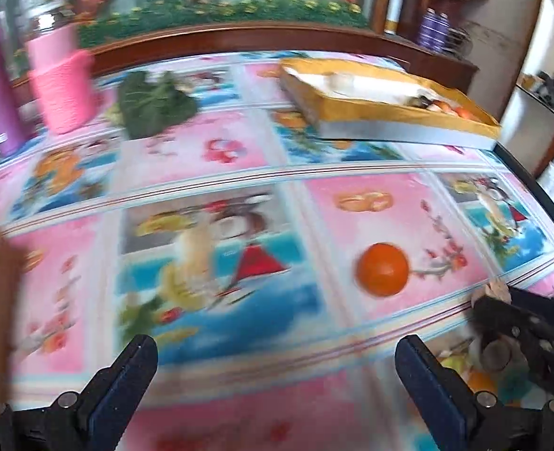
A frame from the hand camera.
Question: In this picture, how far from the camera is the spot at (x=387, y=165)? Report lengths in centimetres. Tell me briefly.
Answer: I'd estimate 27.0 cm.

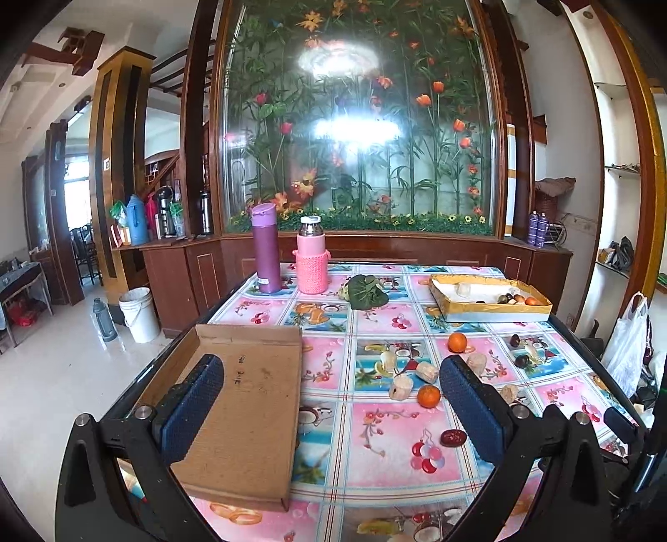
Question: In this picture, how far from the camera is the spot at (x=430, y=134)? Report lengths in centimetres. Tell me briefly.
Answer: I'd estimate 127.4 cm.

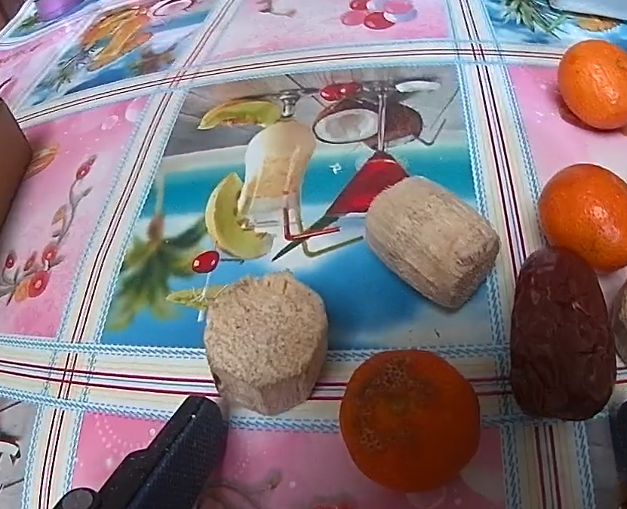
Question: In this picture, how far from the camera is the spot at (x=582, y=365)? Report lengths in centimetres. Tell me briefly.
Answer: I'd estimate 8.5 cm.

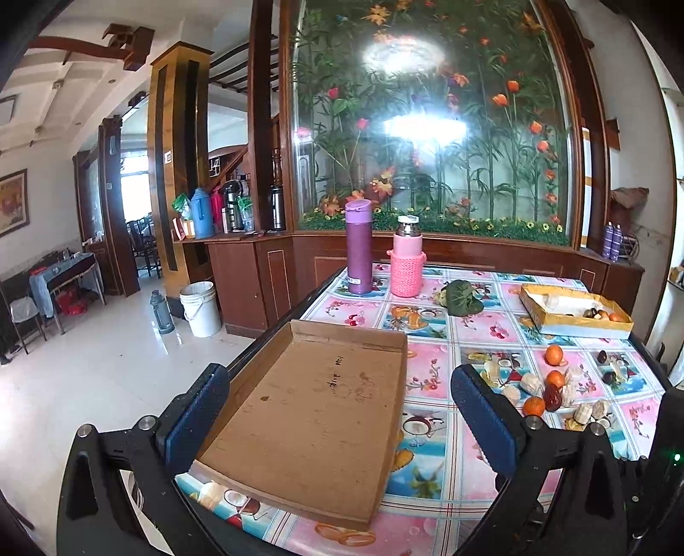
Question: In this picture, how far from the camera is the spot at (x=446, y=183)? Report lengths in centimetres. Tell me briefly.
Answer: I'd estimate 132.1 cm.

